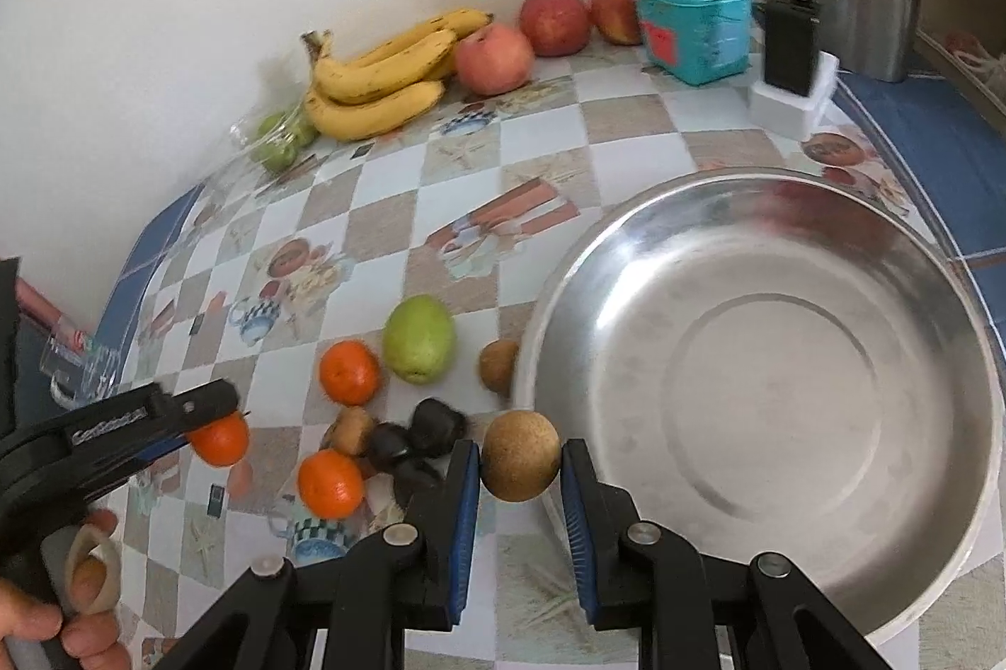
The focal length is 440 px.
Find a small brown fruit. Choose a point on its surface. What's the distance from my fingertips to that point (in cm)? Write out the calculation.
Where the fingertips would meet: pixel (518, 461), depth ≈ 12.9 cm
Small brown fruit: pixel (499, 365), depth ≈ 20.4 cm
Ahead = object depth - fingertip depth = 20.4 - 12.9 = 7.5 cm
Right of the fingertips ≈ -0.8 cm
Down from the fingertips ≈ -2.5 cm
Straight-line distance = √(ahead² + right² + down²) = √(7.5² + (-0.8)² + (-2.5)²) = 7.9 cm
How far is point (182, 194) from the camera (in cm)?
59.2
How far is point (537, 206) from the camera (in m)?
0.272
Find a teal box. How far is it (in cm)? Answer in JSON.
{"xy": [694, 24], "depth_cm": 23.9}
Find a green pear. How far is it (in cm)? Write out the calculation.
Position in the image: (417, 340)
Edges: (419, 295), (419, 385)
Apparent size = 385 - 295 = 90 px
Actual size ≈ 4.7 cm
Distance = focal length × actual size / apparent size = 440 × 4.7 / 90 = 23.0 cm
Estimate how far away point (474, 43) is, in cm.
32.5
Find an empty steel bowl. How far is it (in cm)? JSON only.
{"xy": [764, 365], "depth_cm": 18.4}
